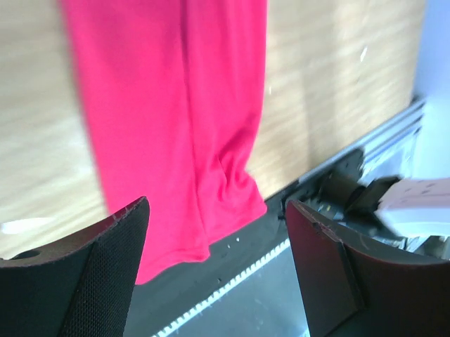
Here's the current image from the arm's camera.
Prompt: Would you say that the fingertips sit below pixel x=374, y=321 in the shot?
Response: no

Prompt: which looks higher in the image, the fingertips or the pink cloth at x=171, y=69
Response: the pink cloth at x=171, y=69

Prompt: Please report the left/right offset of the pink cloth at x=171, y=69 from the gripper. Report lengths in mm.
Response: 49 left

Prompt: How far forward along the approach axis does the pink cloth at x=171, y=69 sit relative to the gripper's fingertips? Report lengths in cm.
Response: 17.0

